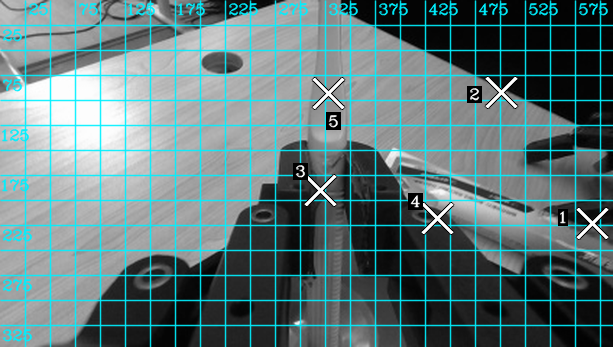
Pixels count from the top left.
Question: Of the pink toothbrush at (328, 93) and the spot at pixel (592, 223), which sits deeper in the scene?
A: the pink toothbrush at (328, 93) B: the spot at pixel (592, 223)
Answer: B

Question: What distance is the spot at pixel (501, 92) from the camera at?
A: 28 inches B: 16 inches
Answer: B

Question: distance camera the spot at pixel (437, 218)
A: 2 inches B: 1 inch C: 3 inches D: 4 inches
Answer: C

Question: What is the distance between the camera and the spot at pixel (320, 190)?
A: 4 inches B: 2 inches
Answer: A

